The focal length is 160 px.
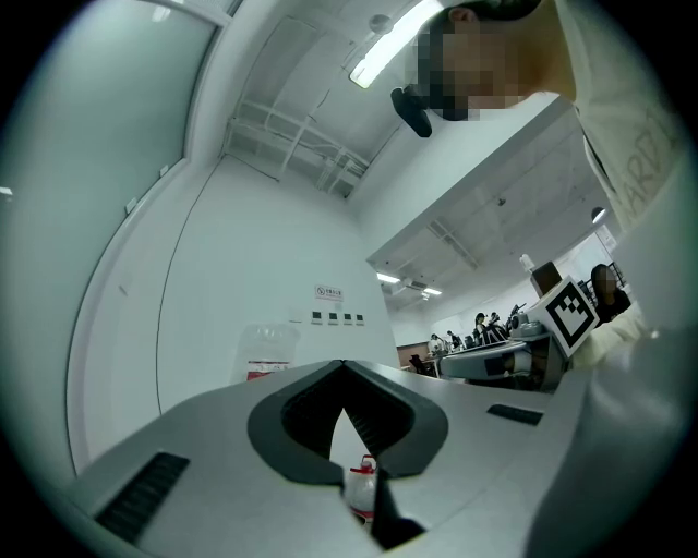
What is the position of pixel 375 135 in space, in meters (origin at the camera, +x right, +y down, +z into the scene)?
(0.389, -2.004, 1.863)

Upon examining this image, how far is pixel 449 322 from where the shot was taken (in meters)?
5.736

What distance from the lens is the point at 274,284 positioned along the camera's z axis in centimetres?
107.7

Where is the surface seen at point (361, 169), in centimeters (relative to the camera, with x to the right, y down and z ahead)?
(19.4, -155.6, 209.2)

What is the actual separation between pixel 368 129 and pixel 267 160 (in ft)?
4.623

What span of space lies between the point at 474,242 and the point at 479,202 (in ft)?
5.479

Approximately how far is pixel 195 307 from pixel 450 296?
7132mm

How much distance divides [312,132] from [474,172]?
5.925ft

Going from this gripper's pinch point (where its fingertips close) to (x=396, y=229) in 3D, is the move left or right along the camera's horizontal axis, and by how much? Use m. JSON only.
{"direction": "right", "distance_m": 0.487}

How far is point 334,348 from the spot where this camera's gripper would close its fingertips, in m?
1.110

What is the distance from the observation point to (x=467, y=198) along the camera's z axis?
280.8 centimetres

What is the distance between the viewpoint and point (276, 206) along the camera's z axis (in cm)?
145.4

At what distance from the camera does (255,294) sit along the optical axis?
965 millimetres

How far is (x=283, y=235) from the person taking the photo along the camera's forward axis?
133.2 centimetres

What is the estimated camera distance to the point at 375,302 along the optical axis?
1.641 m

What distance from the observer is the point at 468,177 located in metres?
1.047

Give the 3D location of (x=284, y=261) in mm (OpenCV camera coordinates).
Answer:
(-494, -134, 1223)

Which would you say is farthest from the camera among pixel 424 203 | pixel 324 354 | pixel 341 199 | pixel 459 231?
pixel 459 231

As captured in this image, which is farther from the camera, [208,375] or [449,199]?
[449,199]

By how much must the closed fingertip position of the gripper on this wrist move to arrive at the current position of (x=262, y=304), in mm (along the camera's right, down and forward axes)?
(-547, 113, 853)

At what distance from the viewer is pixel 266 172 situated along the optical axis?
1.610m

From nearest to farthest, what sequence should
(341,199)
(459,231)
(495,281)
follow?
(341,199), (459,231), (495,281)

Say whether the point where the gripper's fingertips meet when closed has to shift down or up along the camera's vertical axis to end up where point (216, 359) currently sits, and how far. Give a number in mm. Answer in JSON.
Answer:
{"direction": "down", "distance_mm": 361}

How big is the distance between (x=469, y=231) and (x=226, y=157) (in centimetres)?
516.7

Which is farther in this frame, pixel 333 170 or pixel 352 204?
pixel 352 204

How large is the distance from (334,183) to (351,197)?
0.357m
